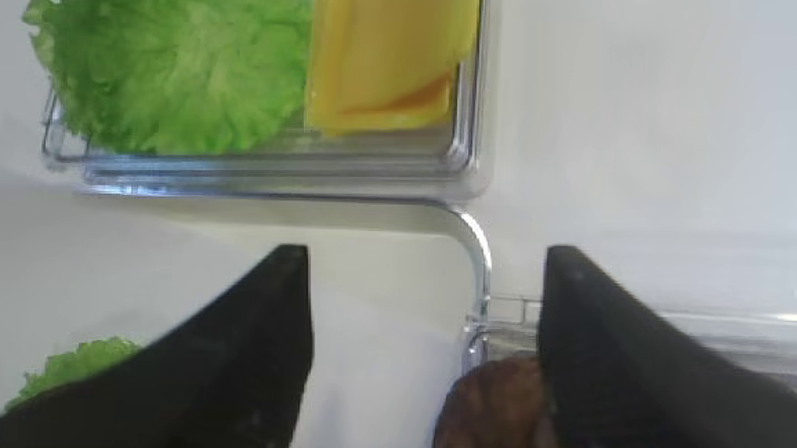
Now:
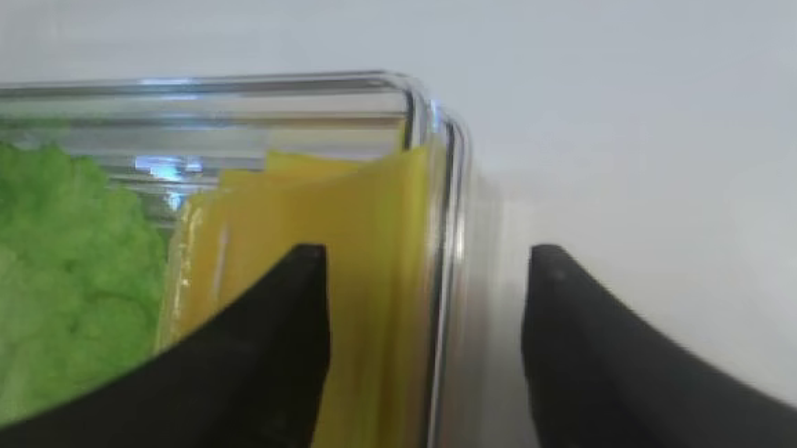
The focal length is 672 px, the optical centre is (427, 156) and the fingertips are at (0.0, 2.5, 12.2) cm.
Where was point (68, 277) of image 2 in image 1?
[248, 14]
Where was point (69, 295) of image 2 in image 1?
[250, 23]
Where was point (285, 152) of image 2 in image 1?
out of view
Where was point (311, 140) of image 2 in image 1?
out of view
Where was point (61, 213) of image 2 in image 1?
out of view
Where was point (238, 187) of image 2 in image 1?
out of view
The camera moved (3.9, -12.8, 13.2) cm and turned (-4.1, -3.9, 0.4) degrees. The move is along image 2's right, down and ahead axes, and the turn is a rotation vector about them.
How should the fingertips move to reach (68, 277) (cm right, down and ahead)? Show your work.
Match in image 1: (248, 14)
Lens distortion: small
Corrected for the turn = (248, 14) rotated by (4.1, 3.9, -0.4) degrees = (292, -33)
Disparity in y = -33 - 277 = -310 px
Pixels from centre = -33 - 156 = -189 px
Depth = (focal length * move down - pixels from centre * move ahead) / disparity = (672 * (-12.8) - (-189) * 13.2) / (-310) = (-8601.6 - (-2494.8)) / (-310) = -6106.8 / (-310) = 19.7 cm
Right of the camera = (x - centre x) * depth / focal length = (68 - 427) * 19.7 / 672 = -10.5 cm
Down from the camera = (y - centre y) * depth / focal length = (277 - 156) * 19.7 / 672 = 3.5 cm
From the fingertips = (right, down, depth) - fingertips = (-10.5, 3.5, 19.7) - (0.0, 2.5, 12.2) = (-10.5, 1.0, 7.5) cm
If I closed now, would that point be between the fingertips? no
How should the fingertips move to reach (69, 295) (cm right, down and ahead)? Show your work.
Match in image 1: (250, 23)
Lens distortion: small
Corrected for the turn = (250, 23) rotated by (4.1, 3.9, -0.4) degrees = (295, -24)
Disparity in y = -24 - 295 = -319 px
Pixels from centre = -24 - 156 = -180 px
Depth = (focal length * move down - pixels from centre * move ahead) / disparity = (672 * (-12.8) - (-180) * 13.2) / (-319) = (-8601.6 - (-2376)) / (-319) = -6225.6 / (-319) = 19.5 cm
Right of the camera = (x - centre x) * depth / focal length = (69 - 427) * 19.5 / 672 = -10.4 cm
Down from the camera = (y - centre y) * depth / focal length = (295 - 156) * 19.5 / 672 = 4.0 cm
From the fingertips = (right, down, depth) - fingertips = (-10.4, 4.0, 19.5) - (0.0, 2.5, 12.2) = (-10.4, 1.5, 7.3) cm
If I closed now, would that point be between the fingertips? no
